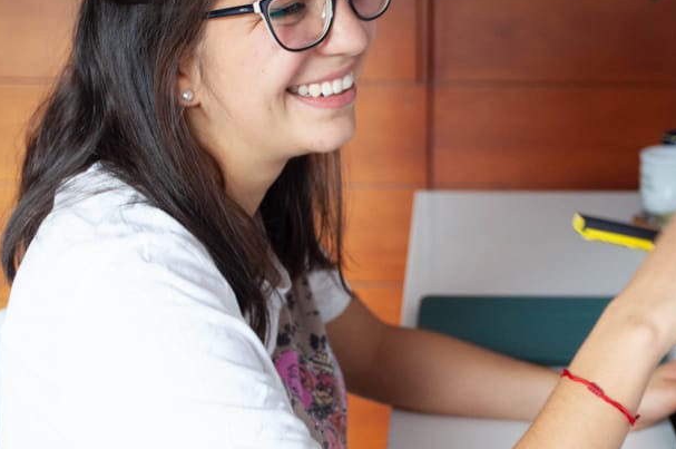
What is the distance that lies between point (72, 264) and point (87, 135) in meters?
0.20

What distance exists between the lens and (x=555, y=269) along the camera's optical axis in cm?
181

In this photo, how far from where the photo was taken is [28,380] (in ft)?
3.32

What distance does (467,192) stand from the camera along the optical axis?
92.1 inches

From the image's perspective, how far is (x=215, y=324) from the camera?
0.94 m

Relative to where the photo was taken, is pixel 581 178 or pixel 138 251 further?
pixel 581 178

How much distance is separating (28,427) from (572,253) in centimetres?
106

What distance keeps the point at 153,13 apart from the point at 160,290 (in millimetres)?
267

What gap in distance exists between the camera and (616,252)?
1.90m

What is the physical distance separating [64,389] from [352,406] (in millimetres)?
2025

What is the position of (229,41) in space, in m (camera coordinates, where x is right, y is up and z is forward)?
(-0.09, 0.16, 1.08)

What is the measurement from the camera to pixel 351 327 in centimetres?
143

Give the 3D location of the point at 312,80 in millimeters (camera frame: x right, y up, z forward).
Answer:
(-22, 129, 1129)

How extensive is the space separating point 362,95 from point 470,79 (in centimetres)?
24

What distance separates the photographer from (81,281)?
0.96 metres

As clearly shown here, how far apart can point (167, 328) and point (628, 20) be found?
78.1 inches

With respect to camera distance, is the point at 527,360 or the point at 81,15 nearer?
the point at 81,15

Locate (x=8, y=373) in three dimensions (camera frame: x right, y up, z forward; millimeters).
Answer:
(-265, -121, 1044)

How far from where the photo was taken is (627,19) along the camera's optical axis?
8.79 feet

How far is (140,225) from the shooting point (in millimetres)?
1004

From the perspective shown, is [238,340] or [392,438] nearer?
[238,340]

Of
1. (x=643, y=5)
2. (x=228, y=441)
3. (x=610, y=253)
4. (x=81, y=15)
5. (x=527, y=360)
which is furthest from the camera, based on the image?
(x=643, y=5)

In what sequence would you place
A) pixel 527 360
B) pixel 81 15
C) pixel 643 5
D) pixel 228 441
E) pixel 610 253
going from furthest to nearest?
pixel 643 5 → pixel 610 253 → pixel 527 360 → pixel 81 15 → pixel 228 441
